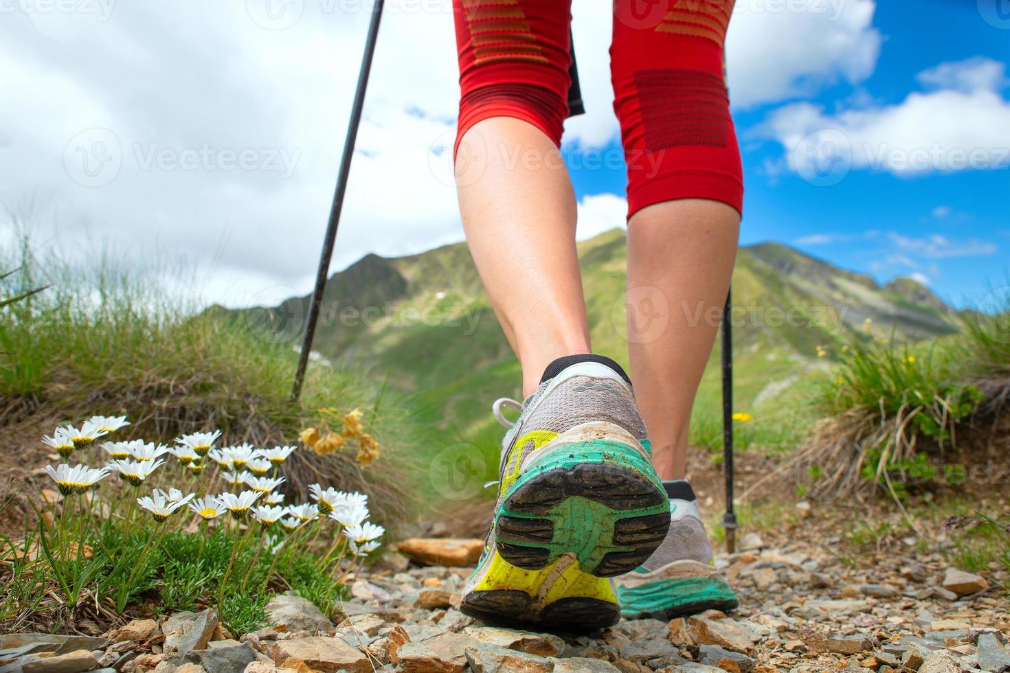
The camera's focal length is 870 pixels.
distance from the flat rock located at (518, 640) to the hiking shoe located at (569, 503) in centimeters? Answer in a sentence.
I'd say 13.1 cm.
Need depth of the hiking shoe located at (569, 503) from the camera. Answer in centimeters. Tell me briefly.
51.2 cm, roughly.
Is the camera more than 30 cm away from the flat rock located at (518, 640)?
yep
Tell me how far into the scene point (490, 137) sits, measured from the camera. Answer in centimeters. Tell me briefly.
Maybe 63.1 cm.
